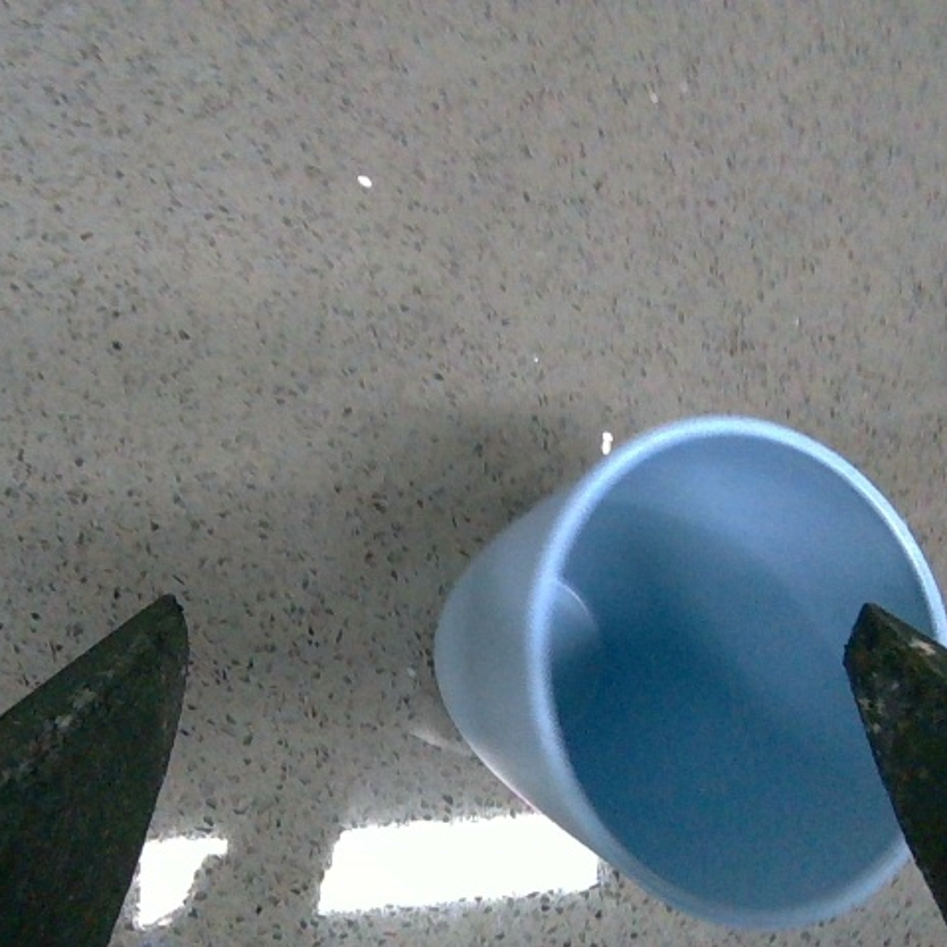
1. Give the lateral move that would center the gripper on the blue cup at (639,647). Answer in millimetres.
43 to the right
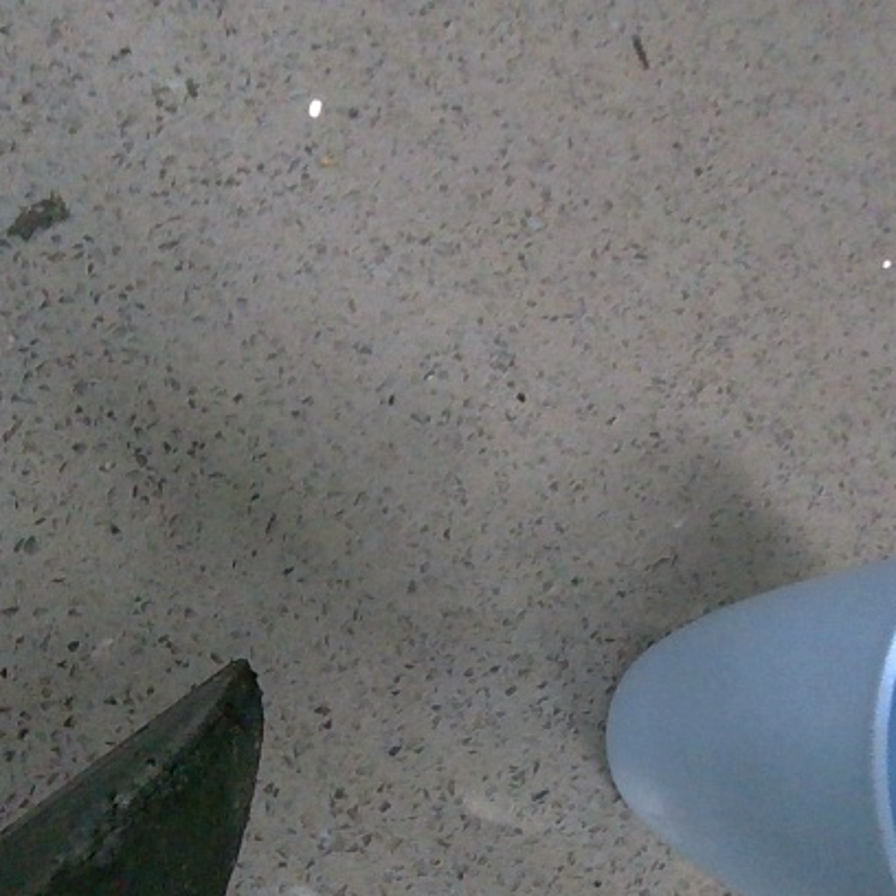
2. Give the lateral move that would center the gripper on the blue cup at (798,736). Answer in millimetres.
31 to the right
